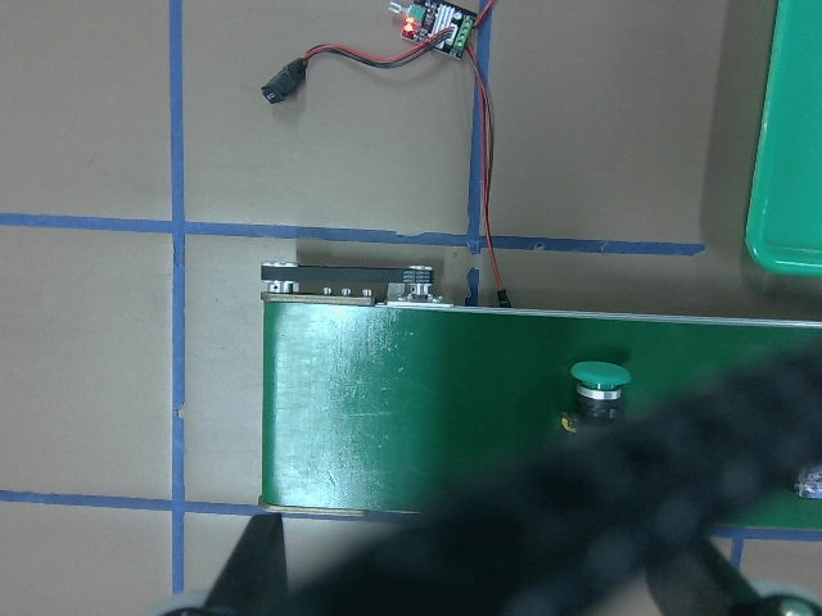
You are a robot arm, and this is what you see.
the green button @ (600,375) forward separation from the gripper tips along the gripper's axis ... 0.241 meters.
the green button @ (600,375) sideways correction ... 0.111 meters to the right.
